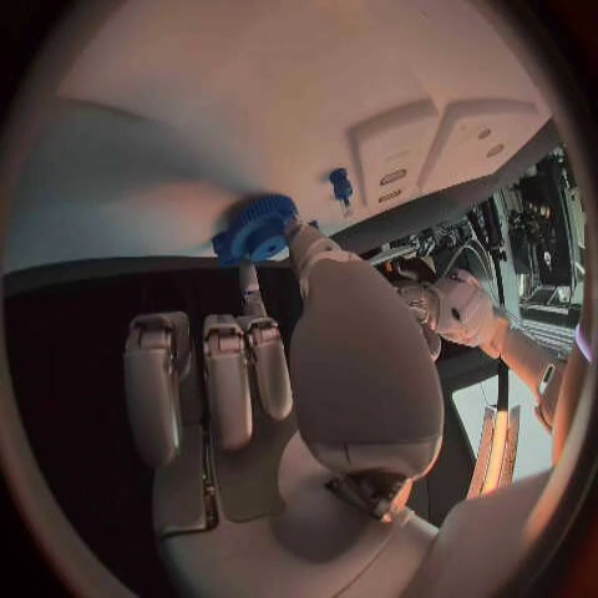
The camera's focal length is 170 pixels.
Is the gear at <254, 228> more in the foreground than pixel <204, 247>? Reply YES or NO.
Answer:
YES
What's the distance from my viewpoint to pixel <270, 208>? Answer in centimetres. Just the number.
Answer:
10.8
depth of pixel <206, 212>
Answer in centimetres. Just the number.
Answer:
10.0
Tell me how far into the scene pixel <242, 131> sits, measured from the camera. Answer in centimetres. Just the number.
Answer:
5.6
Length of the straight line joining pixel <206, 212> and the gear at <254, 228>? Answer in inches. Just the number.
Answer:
1.4
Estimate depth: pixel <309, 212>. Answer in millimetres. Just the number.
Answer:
153
